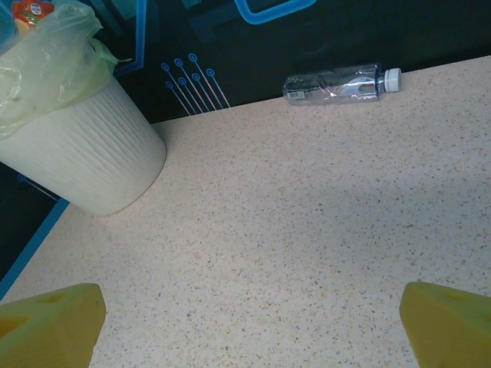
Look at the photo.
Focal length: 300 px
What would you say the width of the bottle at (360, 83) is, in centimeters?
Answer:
Maybe 5.2 centimeters.
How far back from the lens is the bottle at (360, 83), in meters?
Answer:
0.448 meters or so.
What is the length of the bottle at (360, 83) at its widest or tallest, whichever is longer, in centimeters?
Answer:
Approximately 18.0 centimeters.
